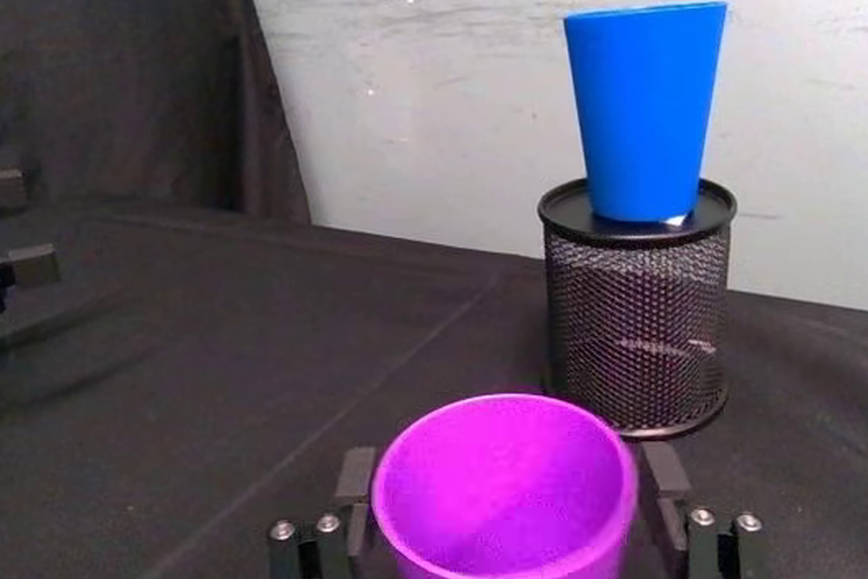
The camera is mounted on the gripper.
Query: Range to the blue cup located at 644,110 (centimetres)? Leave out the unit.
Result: 24.2
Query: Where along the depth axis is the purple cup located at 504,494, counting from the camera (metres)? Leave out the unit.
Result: 0.167
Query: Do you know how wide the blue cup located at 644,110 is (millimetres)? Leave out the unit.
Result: 51
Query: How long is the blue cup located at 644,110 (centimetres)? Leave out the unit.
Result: 8.4
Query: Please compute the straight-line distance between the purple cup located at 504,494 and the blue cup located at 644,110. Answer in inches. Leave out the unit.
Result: 5.9
